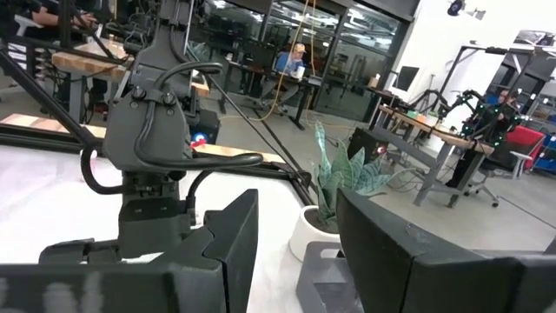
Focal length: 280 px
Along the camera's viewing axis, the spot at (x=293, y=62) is 4.43 metres out.
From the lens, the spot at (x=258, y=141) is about 3.38 metres away.
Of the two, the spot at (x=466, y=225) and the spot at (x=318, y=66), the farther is the spot at (x=318, y=66).
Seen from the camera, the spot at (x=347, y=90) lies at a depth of 5.37 metres.
